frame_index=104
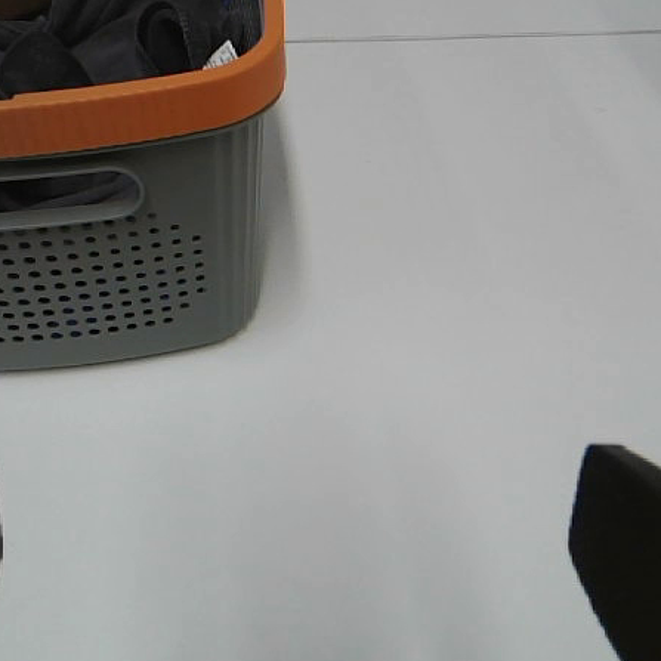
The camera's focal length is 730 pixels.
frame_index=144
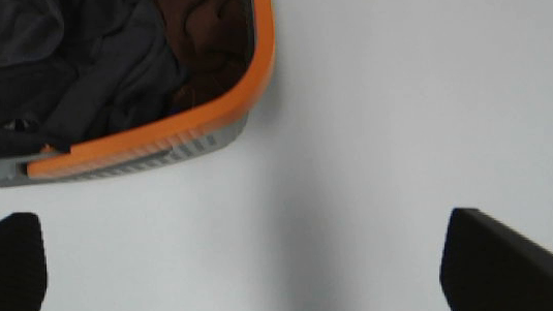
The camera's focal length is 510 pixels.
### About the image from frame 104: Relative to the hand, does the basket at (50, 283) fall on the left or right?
left

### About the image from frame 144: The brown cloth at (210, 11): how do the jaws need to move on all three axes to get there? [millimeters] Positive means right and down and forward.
(-21, -9, 274)

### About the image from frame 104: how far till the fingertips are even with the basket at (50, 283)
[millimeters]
258

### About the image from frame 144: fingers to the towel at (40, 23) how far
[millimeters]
349

